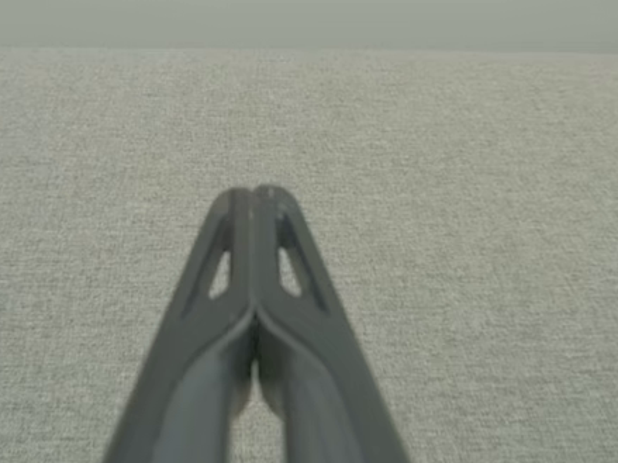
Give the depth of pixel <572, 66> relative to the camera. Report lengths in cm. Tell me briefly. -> 46.4 centimetres.
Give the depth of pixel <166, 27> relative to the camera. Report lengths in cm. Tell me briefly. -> 67.1 centimetres.
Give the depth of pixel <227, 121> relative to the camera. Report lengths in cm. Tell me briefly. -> 36.2 centimetres.
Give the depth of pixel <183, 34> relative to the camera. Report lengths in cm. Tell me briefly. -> 67.6 centimetres.
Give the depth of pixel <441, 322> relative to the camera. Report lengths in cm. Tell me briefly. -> 26.7 centimetres.
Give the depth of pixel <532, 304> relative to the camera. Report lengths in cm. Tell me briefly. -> 27.7 centimetres.
